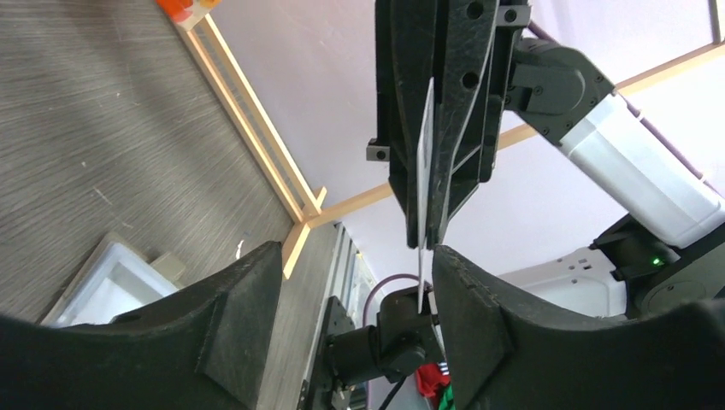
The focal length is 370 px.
Prompt: Guess how far the point at x=459, y=149 is from the lens. A rough figure will do.
Response: It's 20cm away.

Prompt: So how far away from us is the point at x=620, y=148 in this picture? A rough figure will do.
Response: I'd say 30cm.

Prompt: Determine whether the point at x=682, y=249 is positioned at a distance of less than 60cm from the camera.
Response: Yes

Prompt: From the camera's point of view, is the point at x=263, y=259 more than 7cm away?
Response: Yes

Prompt: Give the depth of the point at x=290, y=225 relative to the camera. A rough figure will do.
Response: Roughly 52cm from the viewpoint.

Prompt: Is the point at x=467, y=327 less than 6cm away from where the picture was taken?
Response: No

Prompt: Give me the depth of the point at x=255, y=218. A rough figure will do.
Response: Its depth is about 44cm.

